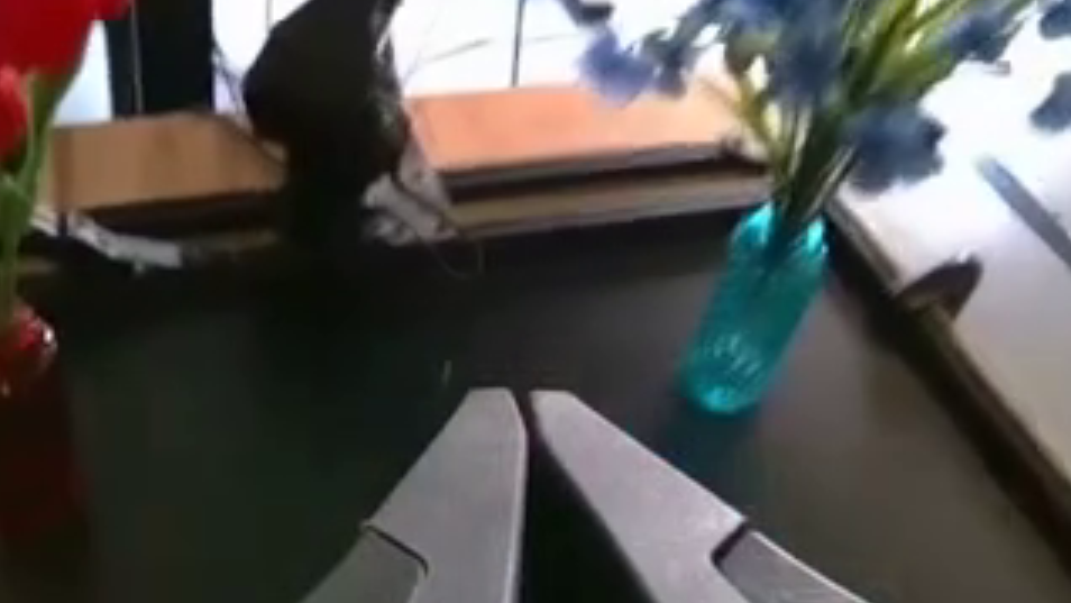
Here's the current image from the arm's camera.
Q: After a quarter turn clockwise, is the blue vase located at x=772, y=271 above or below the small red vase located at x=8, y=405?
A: below
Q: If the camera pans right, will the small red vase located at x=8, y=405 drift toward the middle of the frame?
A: no
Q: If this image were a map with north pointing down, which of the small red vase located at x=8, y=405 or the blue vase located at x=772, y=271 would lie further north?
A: the small red vase
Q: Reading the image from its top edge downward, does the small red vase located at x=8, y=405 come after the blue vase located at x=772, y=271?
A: yes
